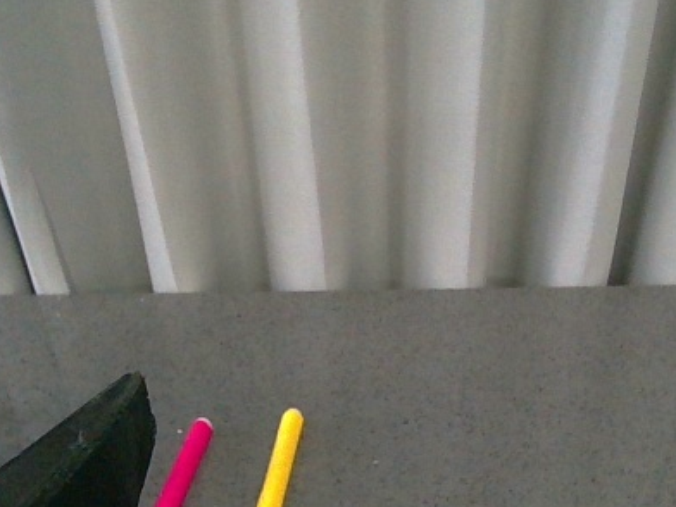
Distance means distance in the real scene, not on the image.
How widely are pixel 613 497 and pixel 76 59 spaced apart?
0.548m

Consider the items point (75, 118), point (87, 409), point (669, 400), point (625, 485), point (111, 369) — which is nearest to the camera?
point (87, 409)

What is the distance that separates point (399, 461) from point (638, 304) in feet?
0.963

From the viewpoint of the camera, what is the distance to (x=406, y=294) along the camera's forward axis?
0.655m

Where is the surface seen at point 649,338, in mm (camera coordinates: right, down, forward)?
(264, 72, 571)

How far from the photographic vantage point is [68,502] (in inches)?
3.08

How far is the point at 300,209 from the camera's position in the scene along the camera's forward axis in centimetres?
63.3

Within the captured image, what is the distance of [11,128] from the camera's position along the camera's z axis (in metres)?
0.585

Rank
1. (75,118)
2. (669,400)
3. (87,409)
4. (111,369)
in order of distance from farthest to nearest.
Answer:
(75,118) → (111,369) → (669,400) → (87,409)

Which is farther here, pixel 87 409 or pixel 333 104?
pixel 333 104

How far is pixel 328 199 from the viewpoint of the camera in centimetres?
62.8

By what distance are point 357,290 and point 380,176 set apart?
0.369 ft

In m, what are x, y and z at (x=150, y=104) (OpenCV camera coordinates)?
(-0.156, -0.125, 0.579)

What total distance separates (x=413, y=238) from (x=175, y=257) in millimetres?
229

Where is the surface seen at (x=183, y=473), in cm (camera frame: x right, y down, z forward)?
(-10.0, 14.3, 45.1)

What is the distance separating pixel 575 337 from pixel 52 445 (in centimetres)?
55.3

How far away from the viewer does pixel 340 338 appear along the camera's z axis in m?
0.598

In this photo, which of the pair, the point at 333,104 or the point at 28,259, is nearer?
the point at 333,104

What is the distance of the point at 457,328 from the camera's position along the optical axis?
0.602m

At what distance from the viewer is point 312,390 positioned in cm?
53.6

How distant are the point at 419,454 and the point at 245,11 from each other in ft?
1.215

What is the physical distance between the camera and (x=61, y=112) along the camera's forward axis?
0.619m

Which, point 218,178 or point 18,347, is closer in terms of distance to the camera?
point 18,347
